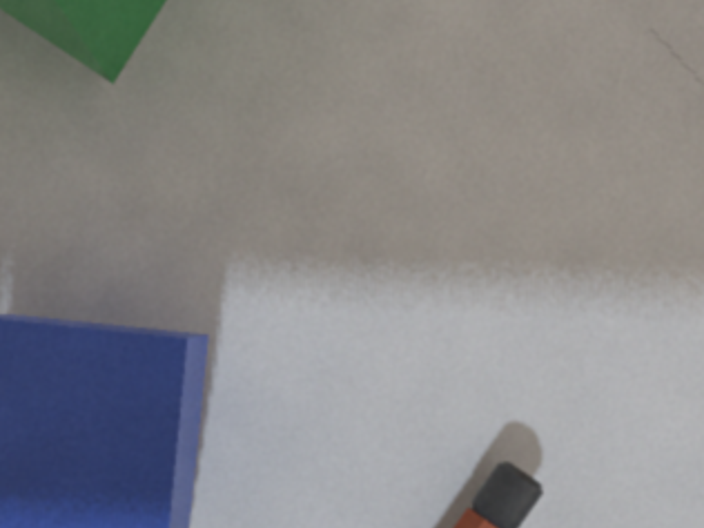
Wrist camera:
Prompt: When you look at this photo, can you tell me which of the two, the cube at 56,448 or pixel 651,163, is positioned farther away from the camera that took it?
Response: I'd go with pixel 651,163.

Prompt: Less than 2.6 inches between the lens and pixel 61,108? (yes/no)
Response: no

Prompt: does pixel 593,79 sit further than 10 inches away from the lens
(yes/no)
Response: no

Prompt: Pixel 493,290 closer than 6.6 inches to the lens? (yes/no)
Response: yes

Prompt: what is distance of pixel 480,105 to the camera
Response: 5.2 inches or so.

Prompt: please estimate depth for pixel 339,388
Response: I'd estimate 5.0 inches.

